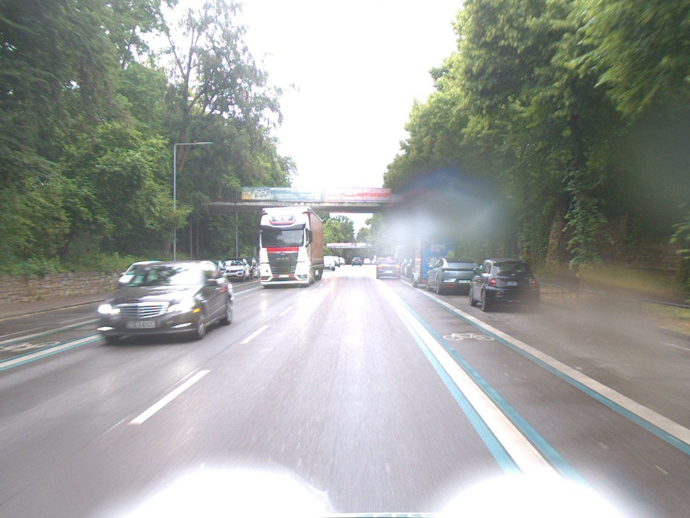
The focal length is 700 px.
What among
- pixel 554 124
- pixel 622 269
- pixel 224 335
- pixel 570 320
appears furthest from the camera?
pixel 622 269

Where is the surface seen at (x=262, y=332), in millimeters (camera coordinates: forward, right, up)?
(14380, -1680, -1428)

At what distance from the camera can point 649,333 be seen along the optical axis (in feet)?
44.8

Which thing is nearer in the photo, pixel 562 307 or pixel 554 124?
pixel 562 307

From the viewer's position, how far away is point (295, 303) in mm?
22650

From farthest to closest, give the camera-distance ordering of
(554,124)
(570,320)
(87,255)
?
(87,255)
(554,124)
(570,320)

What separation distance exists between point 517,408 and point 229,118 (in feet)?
153

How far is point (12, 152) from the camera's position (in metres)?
18.1

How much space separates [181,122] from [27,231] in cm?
2206

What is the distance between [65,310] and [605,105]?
58.7ft

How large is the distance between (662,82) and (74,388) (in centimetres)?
1148

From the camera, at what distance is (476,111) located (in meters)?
21.5

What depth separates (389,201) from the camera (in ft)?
169

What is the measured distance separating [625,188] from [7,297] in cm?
2715

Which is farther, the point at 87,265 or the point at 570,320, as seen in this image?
the point at 87,265

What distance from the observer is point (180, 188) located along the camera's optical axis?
47.1 meters

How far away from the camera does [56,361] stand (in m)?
11.2

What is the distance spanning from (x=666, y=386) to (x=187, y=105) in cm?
4304

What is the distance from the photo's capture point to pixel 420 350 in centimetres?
1166

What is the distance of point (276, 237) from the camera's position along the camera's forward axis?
37231 mm

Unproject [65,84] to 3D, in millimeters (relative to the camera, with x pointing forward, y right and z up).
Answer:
(22589, -8912, 5298)

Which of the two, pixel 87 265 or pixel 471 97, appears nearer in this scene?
pixel 471 97

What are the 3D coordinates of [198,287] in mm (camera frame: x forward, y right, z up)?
(14196, -2962, -539)
